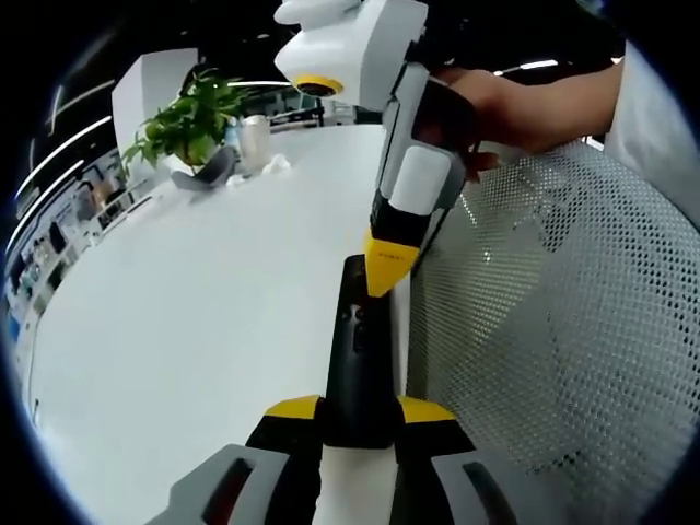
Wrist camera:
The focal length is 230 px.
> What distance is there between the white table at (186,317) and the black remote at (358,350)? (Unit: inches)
approx. 6.4 inches
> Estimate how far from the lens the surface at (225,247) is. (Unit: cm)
approx. 24.1 centimeters
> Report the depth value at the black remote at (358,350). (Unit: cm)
approx. 12.5 centimeters
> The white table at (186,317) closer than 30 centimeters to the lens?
yep
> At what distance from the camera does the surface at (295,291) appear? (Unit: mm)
approx. 186 millimeters
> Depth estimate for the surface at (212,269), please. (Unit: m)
approx. 0.213 meters
